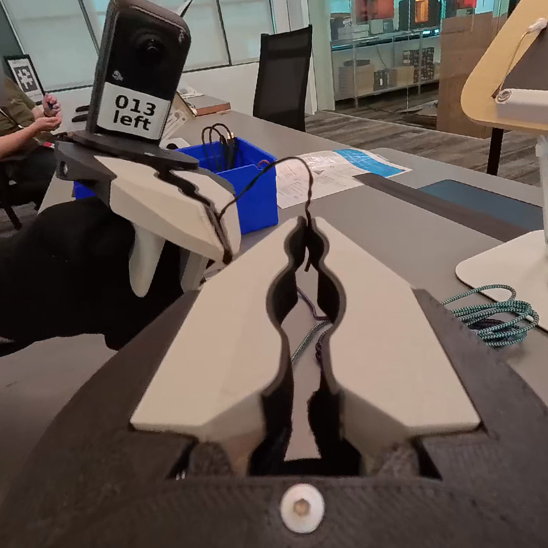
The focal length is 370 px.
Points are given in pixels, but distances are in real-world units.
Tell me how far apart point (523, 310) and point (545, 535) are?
11.63 inches

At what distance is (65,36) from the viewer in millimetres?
4156

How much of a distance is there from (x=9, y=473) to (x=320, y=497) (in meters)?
0.319

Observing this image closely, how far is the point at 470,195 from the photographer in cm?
54.8

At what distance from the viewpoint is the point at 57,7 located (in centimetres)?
403.2

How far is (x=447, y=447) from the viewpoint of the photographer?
0.060 meters

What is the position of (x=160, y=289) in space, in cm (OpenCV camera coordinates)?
(-6.6, 0.8, 22.8)

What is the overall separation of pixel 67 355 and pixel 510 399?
40.4cm

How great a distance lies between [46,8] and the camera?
4.001 m

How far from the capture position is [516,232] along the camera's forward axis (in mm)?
434

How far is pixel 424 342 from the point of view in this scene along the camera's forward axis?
78mm

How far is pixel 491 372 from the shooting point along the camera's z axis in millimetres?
71

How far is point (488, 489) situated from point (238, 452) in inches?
1.72

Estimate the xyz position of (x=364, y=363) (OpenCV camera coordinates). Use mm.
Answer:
(19, 18, 75)

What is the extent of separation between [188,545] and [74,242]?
207mm

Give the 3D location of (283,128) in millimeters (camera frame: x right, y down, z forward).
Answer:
(41, -509, 1244)

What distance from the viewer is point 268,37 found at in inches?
66.75
